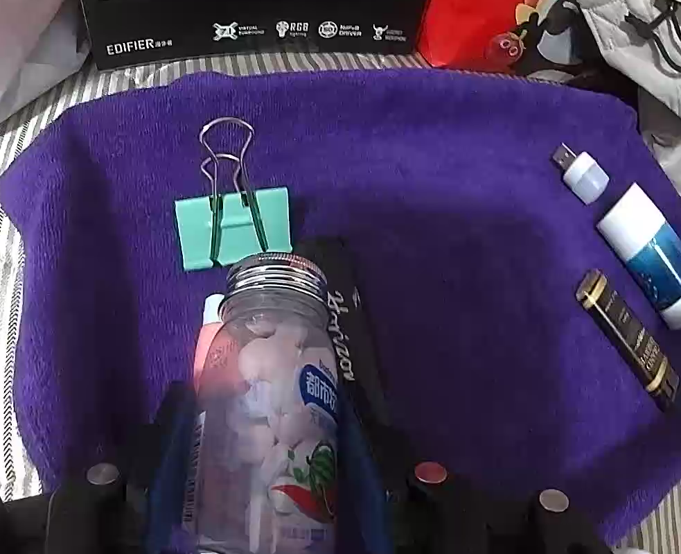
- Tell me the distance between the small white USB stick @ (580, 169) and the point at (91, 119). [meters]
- 0.246 m
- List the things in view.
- Clear bottle, binder clip, USB device, white and blue tube, black and gold item, dark item with white lettering, pink item, purple towel, striped cloth, Edifier box, red item, gripper
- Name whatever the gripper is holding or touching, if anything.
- A clear bottle with a silver lid
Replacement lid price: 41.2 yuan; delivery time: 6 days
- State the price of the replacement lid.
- The replacement lid costs 41.2 yuan.
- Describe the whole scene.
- A purple towel is spread over a striped cloth, with several small items lying on it. A clear bottle with a metal lid is at the gripper in front, near a large binder clip, while a USB device, a white and blue tube and a black and gold item lie on the right. A black Edifier box and a red item sit along the back.
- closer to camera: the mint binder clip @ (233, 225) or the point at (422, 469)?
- the point at (422, 469)
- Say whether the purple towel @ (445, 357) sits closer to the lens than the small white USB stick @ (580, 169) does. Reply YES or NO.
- YES
